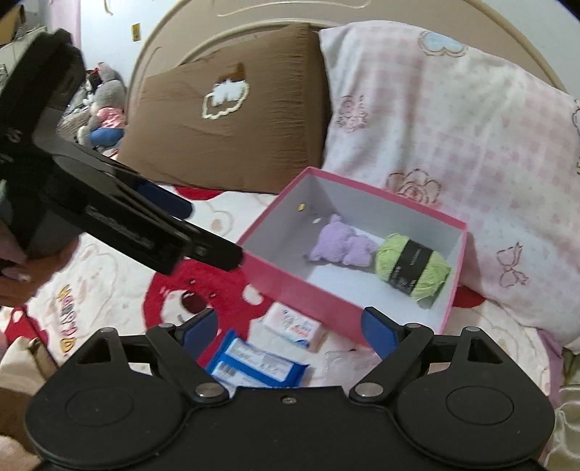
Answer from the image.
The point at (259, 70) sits 44cm from the camera.
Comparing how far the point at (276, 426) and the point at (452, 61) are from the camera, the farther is the point at (452, 61).
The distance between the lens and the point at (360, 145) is 42cm.
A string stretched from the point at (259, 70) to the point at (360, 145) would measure 25cm.
